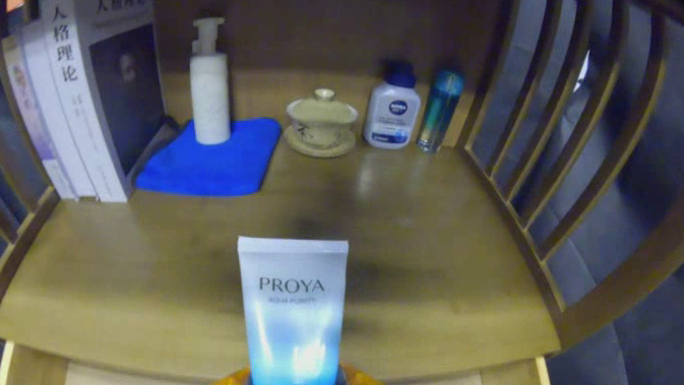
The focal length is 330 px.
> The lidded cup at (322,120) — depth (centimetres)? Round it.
Somewhere near 35 cm.
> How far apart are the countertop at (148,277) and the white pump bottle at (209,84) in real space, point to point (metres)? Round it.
Roughly 0.25 m.
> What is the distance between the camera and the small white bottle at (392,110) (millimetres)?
The camera is 390 mm from the small white bottle at (392,110).
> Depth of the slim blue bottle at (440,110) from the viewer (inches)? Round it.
Somewhere near 16 in.
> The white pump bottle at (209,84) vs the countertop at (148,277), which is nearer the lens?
The countertop, by the look of it.
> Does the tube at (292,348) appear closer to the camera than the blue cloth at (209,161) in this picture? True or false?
true
